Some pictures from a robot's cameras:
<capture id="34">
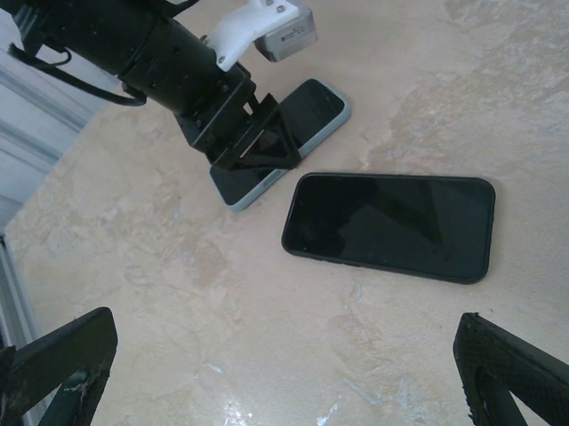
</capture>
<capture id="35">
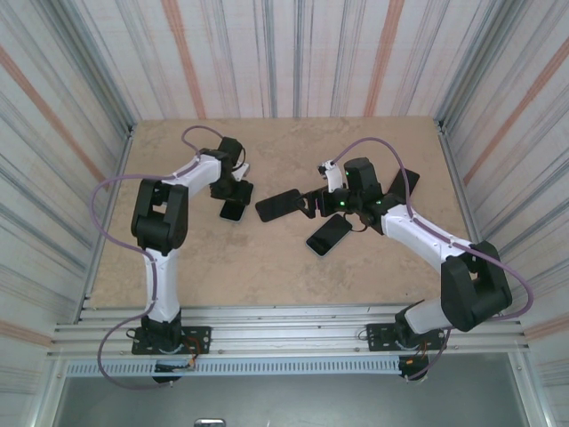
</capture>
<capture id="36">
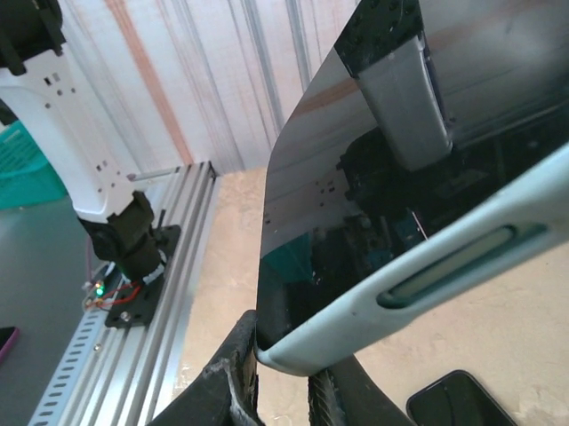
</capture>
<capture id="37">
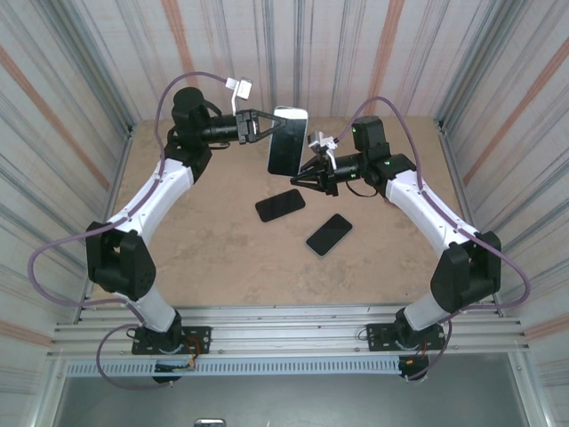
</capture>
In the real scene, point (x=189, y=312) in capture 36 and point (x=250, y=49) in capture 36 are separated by 0.474m, point to point.
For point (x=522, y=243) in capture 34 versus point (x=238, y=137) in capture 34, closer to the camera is point (x=522, y=243) in capture 34.
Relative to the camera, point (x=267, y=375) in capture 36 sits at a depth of 0.390m.
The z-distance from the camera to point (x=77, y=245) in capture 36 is 0.665m.
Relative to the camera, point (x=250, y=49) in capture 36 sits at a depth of 0.644m.
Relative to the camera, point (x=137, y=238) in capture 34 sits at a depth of 0.400m.
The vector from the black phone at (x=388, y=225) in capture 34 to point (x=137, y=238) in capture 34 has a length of 0.284m.
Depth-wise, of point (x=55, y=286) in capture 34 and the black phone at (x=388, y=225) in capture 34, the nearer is the black phone at (x=388, y=225) in capture 34.
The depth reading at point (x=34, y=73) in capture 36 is 0.323m.
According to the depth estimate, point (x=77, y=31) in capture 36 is 0.630m from the camera.
